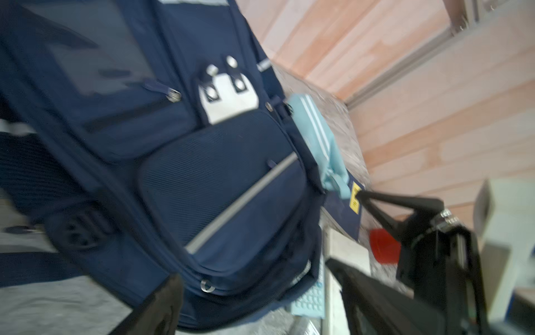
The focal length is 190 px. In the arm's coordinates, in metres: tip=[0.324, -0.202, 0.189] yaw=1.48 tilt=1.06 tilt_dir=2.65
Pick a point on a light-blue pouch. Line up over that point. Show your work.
Light-blue pouch: at (311, 123)
Spot straight below the gripper: (187, 278)
Error right in the image ≈ 0.234 m
Error up in the image ≈ 0.295 m
Image right, in the arm's axes = (cos(yaw), sin(yaw)) = (cos(1.48), sin(1.48)) = (0.091, 0.996)
Image up, in the arm's axes = (-sin(yaw), cos(yaw)) = (-0.996, 0.091)
Move = error right * image right + error up * image up = 0.234 * (0.091, 0.996) + 0.295 * (-0.996, 0.091) = (-0.273, 0.260) m
New position = tip + move = (0.324, -0.202) + (-0.273, 0.260) = (0.051, 0.058) m
Length of the move = sqrt((-0.273)^2 + 0.260^2) = 0.377 m
Already lined up (within 0.02 m)? 0.377 >= 0.02, so no
